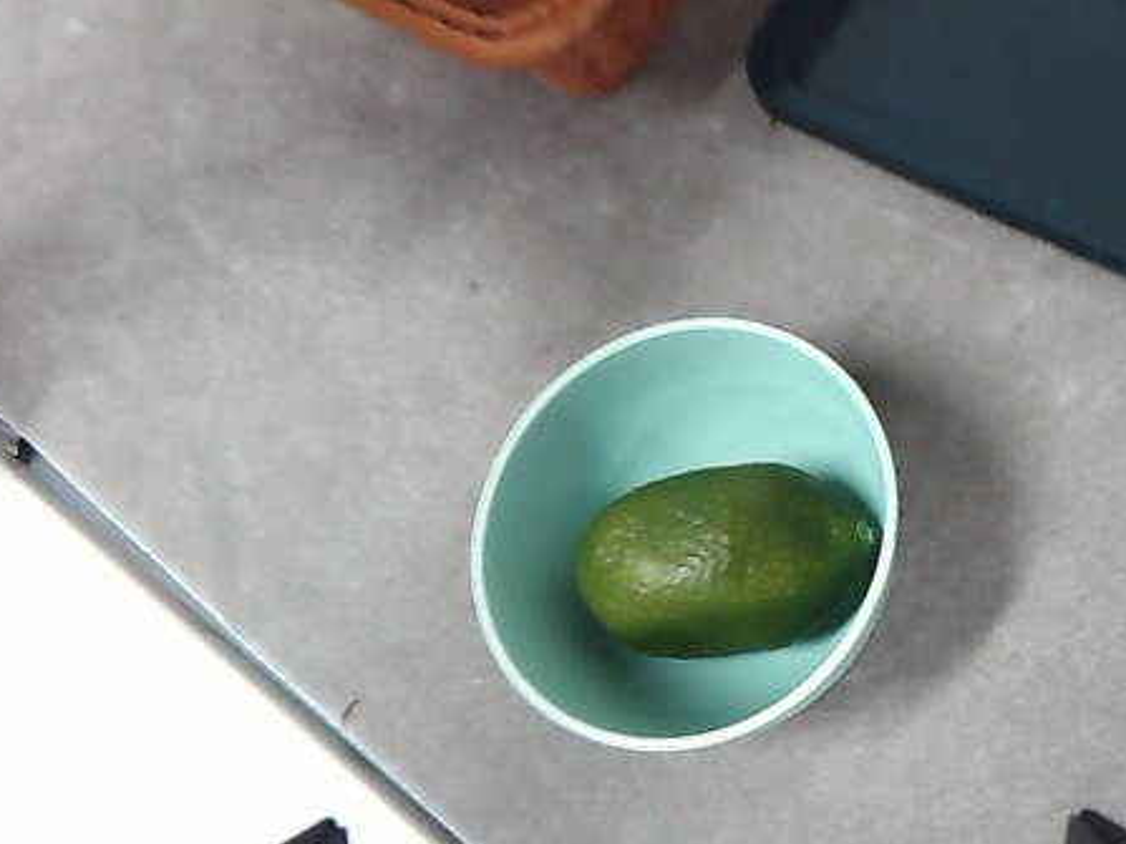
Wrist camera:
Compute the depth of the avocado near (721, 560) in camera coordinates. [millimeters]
295

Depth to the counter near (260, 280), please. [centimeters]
45

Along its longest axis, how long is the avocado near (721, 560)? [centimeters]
8

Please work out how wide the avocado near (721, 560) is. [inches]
2

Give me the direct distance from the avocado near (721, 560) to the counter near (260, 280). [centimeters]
27

